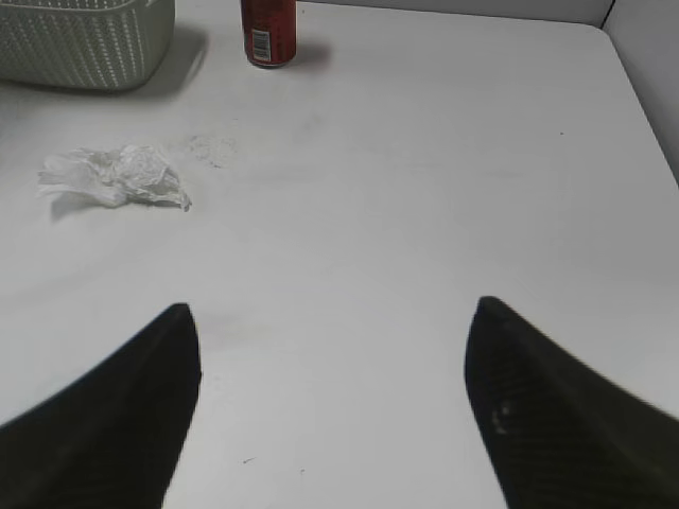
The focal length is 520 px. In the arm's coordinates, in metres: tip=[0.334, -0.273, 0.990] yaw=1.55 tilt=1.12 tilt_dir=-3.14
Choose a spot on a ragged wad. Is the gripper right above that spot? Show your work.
Ragged wad: at (115, 176)
Where the gripper would land: below the picture
Error right in the picture ≈ -0.184 m
Error up in the picture ≈ 0.253 m
Picture right, in the arm's axes = (cos(yaw), sin(yaw)) = (cos(1.55), sin(1.55)) = (0.021, 1.000)
Picture up, in the arm's axes = (-sin(yaw), cos(yaw)) = (-1.000, 0.021)
Move = error right × picture right + error up × picture up = -0.184 × (0.021, 1.000) + 0.253 × (-1.000, 0.021) = (-0.257, -0.179) m
Goal = tip + move = (0.334, -0.273) + (-0.257, -0.179) = (0.077, -0.452) m
Distance to move = √((-0.257)² + (-0.179)²) = 0.313 m
Lined up (within 0.02 m)? 0.313 ≥ 0.02, so no
